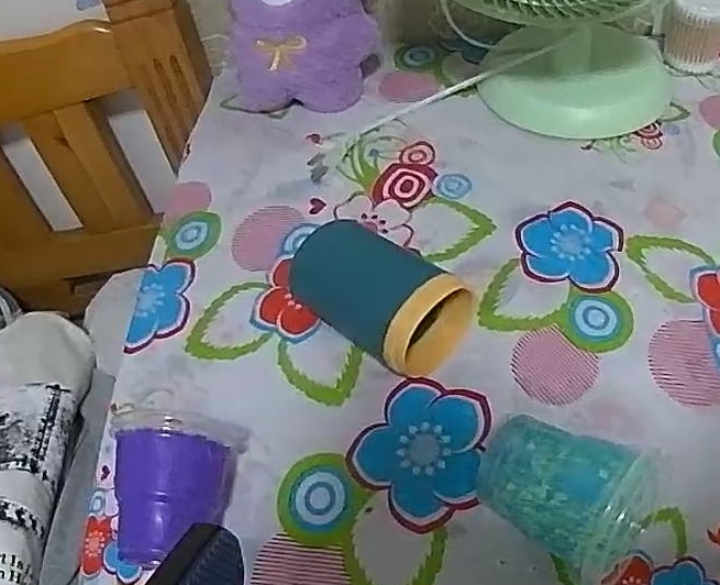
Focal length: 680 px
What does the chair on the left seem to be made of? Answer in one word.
wood
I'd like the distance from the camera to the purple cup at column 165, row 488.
34.2cm.
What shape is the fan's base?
round, like a disc
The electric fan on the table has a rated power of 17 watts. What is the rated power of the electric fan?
17 watts
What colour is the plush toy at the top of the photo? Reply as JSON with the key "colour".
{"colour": "purple"}
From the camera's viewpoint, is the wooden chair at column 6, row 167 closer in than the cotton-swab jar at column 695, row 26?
No.
